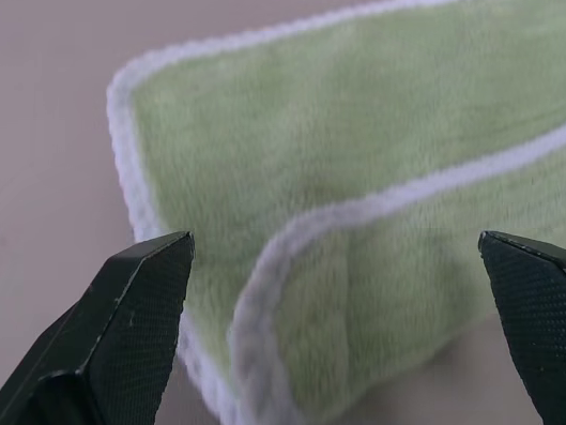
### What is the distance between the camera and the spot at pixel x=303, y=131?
143 mm, roughly.

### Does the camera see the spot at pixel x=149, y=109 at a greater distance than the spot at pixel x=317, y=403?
Yes

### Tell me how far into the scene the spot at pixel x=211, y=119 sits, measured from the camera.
Its depth is about 145 mm.

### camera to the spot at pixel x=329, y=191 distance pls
Roughly 133 mm from the viewpoint.

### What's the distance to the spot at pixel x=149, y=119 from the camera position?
Roughly 145 mm from the viewpoint.

